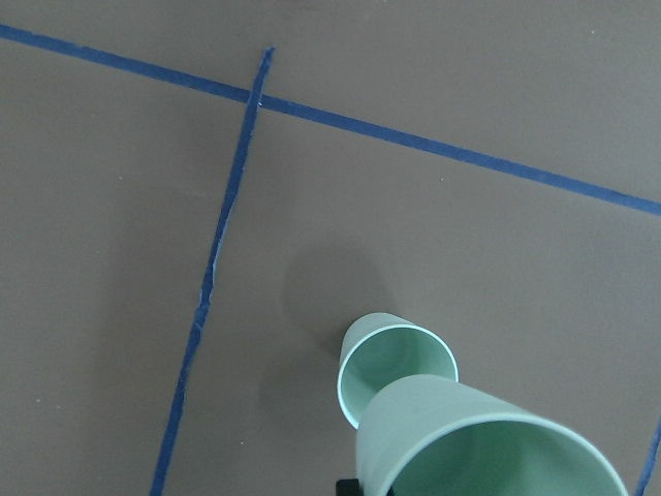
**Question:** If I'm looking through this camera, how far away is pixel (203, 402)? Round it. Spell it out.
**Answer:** thirty-eight centimetres

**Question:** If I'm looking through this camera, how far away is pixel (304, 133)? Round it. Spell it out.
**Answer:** thirty-seven centimetres

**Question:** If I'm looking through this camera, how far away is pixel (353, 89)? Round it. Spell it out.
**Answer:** thirty-seven centimetres

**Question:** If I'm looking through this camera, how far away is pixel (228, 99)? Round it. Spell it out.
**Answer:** thirty-six centimetres

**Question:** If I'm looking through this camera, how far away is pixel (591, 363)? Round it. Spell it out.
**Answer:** forty centimetres

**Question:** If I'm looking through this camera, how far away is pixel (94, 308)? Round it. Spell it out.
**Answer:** thirty-seven centimetres

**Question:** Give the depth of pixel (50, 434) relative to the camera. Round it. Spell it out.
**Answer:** thirty-seven centimetres

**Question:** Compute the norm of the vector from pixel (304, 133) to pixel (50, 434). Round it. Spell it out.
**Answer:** thirty-one centimetres

